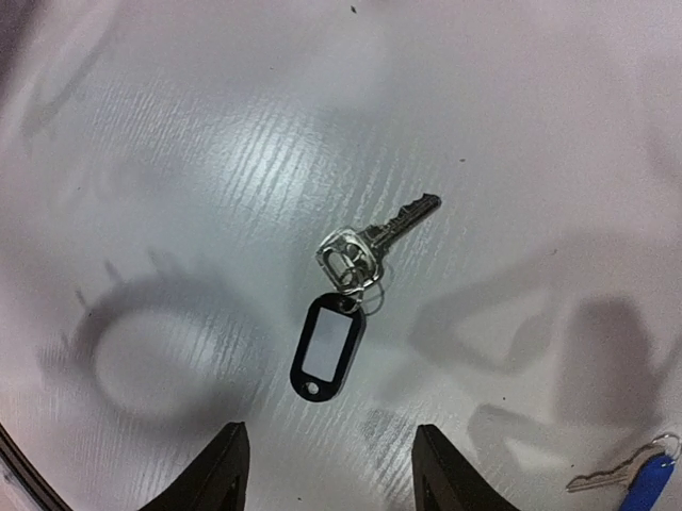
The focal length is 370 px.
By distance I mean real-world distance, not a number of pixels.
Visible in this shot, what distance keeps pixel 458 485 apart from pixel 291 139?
0.138 meters

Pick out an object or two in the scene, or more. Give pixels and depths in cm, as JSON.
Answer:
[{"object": "black-tagged key", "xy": [346, 289], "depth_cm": 14.3}]

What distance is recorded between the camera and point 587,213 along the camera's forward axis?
4.67 inches

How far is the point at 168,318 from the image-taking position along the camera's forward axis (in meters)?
0.167

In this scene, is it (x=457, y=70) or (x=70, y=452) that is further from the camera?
(x=70, y=452)

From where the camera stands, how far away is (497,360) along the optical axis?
5.06 inches

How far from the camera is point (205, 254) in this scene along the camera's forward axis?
6.34 inches

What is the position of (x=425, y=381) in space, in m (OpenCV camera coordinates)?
(0.037, 0.050, 0.136)

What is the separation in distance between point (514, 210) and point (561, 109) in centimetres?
4.9

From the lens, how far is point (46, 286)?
0.198 m

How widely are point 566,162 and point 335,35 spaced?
113mm

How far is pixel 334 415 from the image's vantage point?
146 mm

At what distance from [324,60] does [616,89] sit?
13.1 centimetres

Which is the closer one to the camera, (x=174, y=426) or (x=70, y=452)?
(x=174, y=426)

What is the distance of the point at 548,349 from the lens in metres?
0.123

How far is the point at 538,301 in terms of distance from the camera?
12.4 cm

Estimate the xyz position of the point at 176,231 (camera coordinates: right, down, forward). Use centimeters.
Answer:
(-7.5, -1.2, 16.6)

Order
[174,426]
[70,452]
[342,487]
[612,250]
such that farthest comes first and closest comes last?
[70,452] > [174,426] > [342,487] > [612,250]
